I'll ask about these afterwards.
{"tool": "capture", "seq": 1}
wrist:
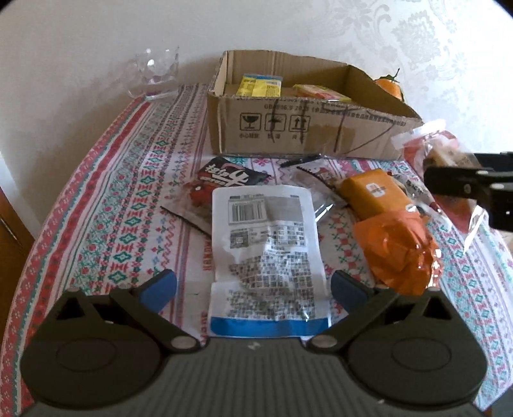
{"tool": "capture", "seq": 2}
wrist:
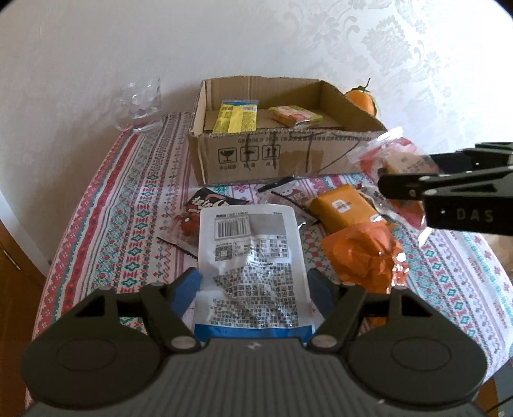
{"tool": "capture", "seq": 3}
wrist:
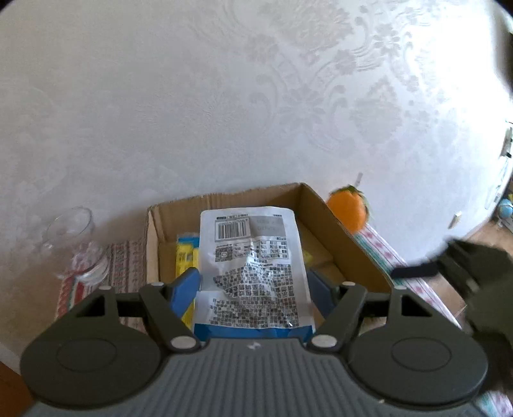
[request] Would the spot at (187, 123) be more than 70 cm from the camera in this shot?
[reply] no
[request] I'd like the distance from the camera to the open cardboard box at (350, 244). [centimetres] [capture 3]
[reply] around 29.4 cm
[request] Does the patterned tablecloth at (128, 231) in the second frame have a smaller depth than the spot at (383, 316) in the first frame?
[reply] no
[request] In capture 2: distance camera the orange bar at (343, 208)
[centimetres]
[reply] around 22.4 cm
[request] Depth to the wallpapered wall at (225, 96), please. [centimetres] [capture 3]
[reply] around 29.8 cm
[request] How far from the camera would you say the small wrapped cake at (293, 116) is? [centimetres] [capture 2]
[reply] around 35.7 cm
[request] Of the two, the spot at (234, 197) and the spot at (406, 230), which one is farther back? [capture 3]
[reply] the spot at (406, 230)
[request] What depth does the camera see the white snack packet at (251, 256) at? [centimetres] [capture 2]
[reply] around 16.0 cm
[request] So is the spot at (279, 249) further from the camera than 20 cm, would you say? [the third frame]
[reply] no
